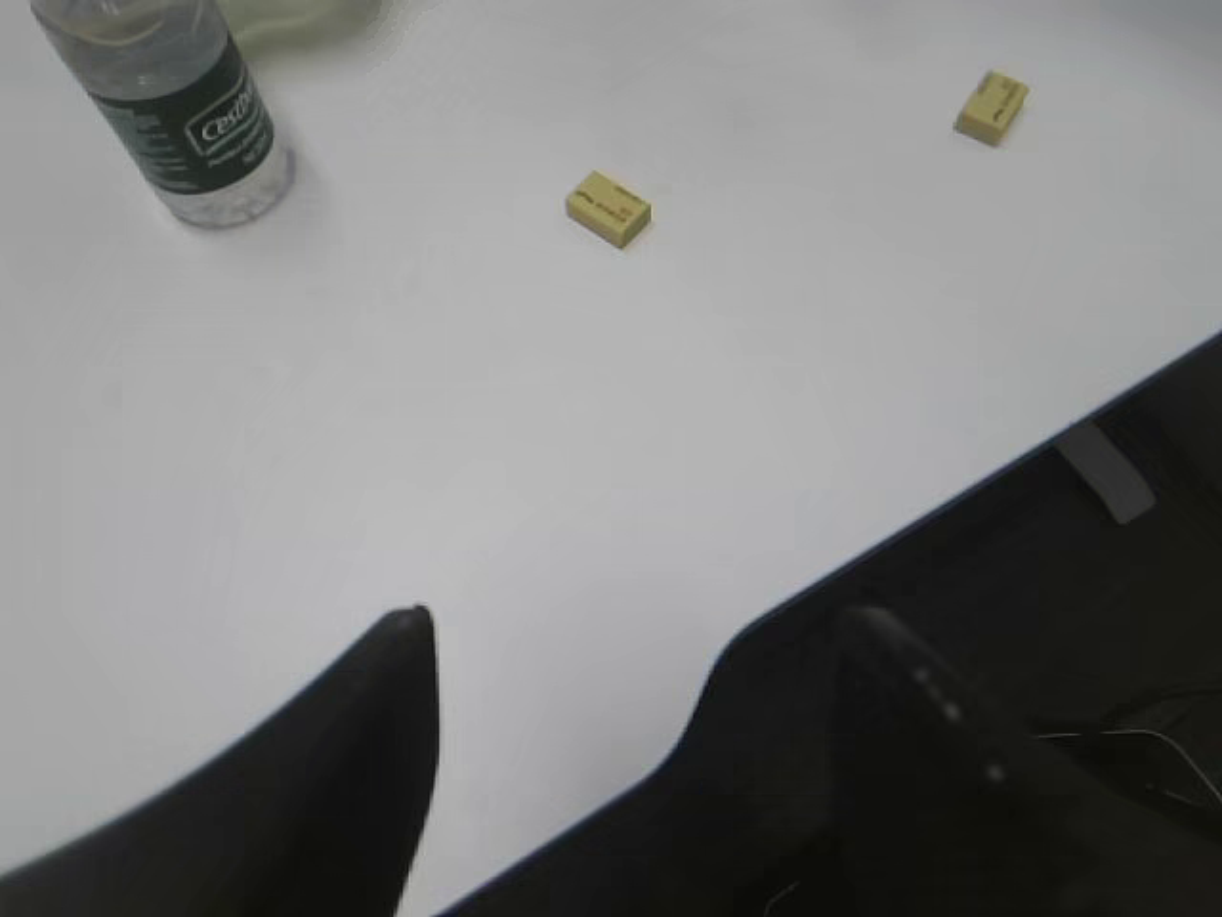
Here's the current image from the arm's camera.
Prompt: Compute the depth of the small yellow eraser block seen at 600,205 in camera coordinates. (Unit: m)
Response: 0.401

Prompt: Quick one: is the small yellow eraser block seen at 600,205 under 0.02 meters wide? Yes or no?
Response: no

